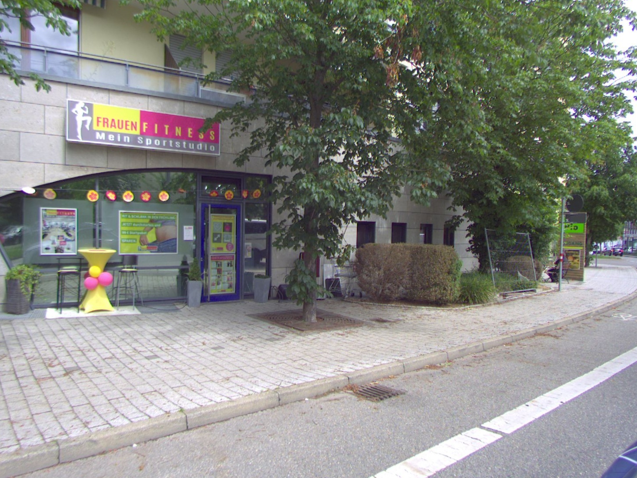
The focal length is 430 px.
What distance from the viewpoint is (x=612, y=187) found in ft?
99.1

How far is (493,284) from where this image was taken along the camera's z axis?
12112 mm

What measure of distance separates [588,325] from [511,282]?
13.9 ft

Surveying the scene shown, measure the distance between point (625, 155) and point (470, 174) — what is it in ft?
74.2

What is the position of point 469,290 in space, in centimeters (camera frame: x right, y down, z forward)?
(428, 130, 1144)

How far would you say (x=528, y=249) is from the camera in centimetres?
1733

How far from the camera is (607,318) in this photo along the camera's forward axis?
32.6 ft

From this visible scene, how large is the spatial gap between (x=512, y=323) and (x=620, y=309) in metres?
4.68

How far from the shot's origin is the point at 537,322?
28.5 ft

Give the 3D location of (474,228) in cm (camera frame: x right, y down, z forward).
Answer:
(510, -32, 1330)

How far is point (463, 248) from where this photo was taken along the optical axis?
16.3 meters

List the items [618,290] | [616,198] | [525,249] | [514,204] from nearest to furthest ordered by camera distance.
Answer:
1. [514,204]
2. [618,290]
3. [525,249]
4. [616,198]

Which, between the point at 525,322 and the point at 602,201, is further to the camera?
the point at 602,201

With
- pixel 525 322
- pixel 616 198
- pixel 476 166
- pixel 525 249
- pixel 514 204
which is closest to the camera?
pixel 525 322

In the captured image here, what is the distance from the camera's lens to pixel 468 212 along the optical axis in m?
12.5

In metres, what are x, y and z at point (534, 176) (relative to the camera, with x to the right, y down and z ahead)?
(6.48, -1.71, 12.53)

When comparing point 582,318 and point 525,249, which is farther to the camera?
point 525,249

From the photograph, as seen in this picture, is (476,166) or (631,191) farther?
(631,191)

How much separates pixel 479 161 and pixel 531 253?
8000 millimetres

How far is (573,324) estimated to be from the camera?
29.8 ft

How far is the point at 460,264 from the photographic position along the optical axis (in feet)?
53.0

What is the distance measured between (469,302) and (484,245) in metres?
2.92

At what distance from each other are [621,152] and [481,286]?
24926mm
